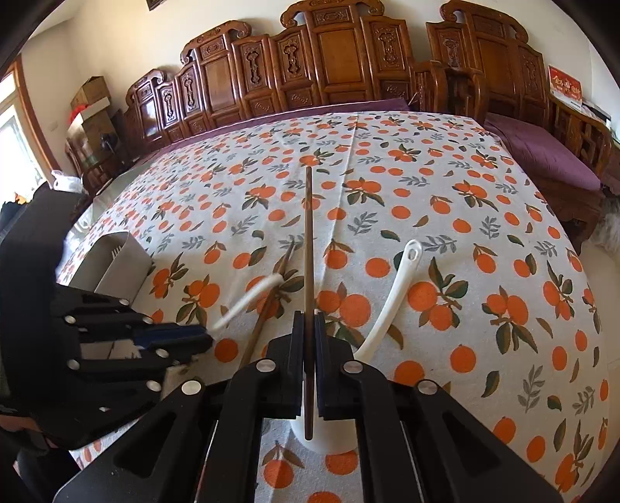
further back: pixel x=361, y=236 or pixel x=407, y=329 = Pixel x=361, y=236
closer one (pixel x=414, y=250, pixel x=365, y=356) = Pixel x=365, y=356
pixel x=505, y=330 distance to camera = 0.13 meters
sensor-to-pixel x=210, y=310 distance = 0.20 meters
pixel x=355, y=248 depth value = 0.21 meters
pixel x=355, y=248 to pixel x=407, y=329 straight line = 0.09 meters
